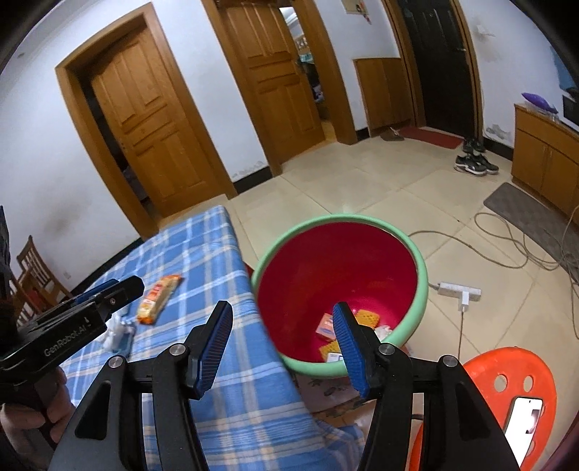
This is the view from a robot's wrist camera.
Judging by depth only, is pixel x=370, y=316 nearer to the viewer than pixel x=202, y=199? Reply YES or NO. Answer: YES.
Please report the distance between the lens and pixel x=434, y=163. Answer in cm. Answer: From the viewpoint of this photo, pixel x=434, y=163 is 135.9 cm away.
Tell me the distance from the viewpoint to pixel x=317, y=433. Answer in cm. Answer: Pixel x=317, y=433 lies at roughly 14.0 cm from the camera.
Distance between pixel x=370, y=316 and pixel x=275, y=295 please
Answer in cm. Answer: The vector from pixel x=370, y=316 to pixel x=275, y=295 has a length of 22.3 cm.
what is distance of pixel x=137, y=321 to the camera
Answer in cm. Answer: The estimated depth of pixel x=137, y=321 from the camera is 30.2 cm.
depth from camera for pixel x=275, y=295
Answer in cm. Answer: The camera is separated from pixel x=275, y=295 by 36.4 cm.
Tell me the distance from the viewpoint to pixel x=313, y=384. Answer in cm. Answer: From the lens, pixel x=313, y=384 is about 39.5 cm away.
